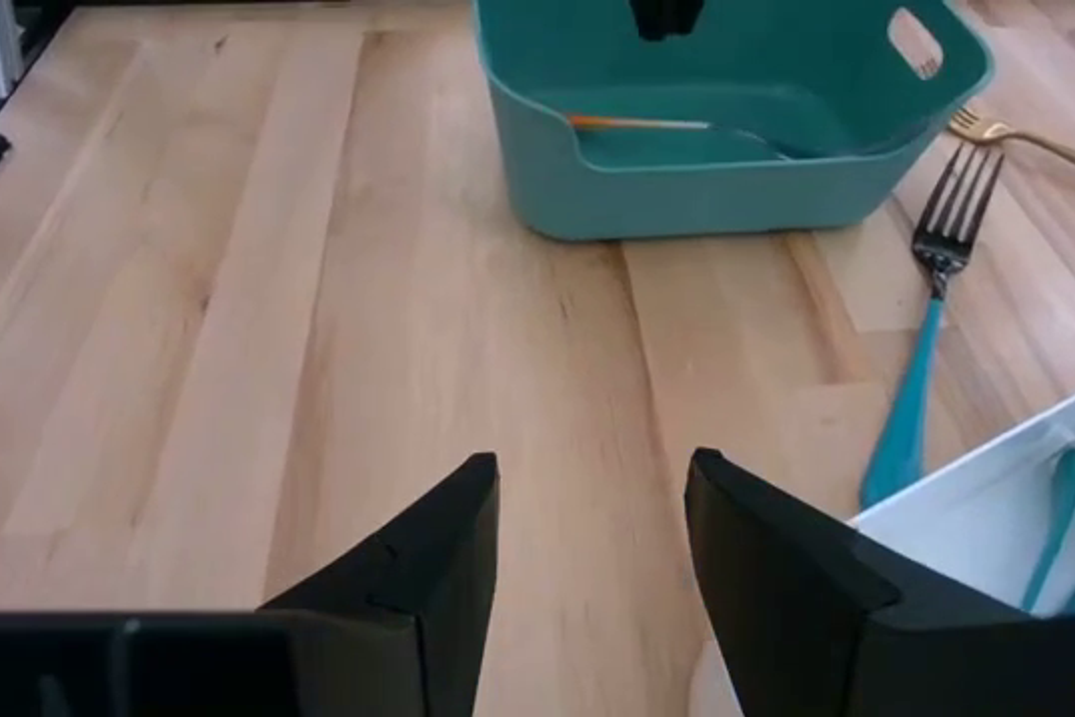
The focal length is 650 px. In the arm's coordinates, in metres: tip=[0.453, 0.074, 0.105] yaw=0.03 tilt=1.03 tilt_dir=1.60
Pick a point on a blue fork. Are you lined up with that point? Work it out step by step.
Blue fork: at (917, 373)
Where the gripper would land if lowered straight down: (572, 653)
Error right in the image: about 0.141 m
Error up in the image: about 0.106 m
Image right, in the arm's axes = (cos(yaw), sin(yaw)) = (cos(0.03), sin(0.03)) = (1.000, 0.030)
Image up, in the arm's axes = (-sin(yaw), cos(yaw)) = (-0.030, 1.000)
Move = error right * image right + error up * image up = 0.141 * (1.000, 0.030) + 0.106 * (-0.030, 1.000) = (0.138, 0.110) m
New position = tip + move = (0.453, 0.074) + (0.138, 0.110) = (0.591, 0.184) m
Length of the move = sqrt(0.138^2 + 0.110^2) = 0.176 m
Lined up (within 0.02 m)? 0.176 >= 0.02, so no
